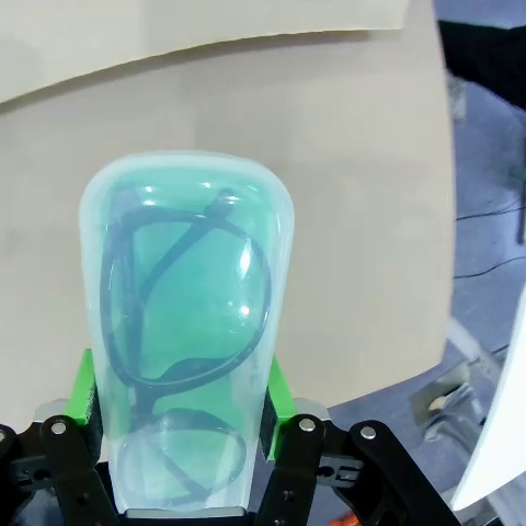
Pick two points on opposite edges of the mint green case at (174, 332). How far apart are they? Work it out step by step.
Physical size ≈ 5.4 cm
Edge pixels: (91, 332), (276, 332)
Apparent size = 276 - 91 = 185 px
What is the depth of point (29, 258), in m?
0.27
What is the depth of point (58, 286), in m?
0.29
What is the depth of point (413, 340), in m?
0.36
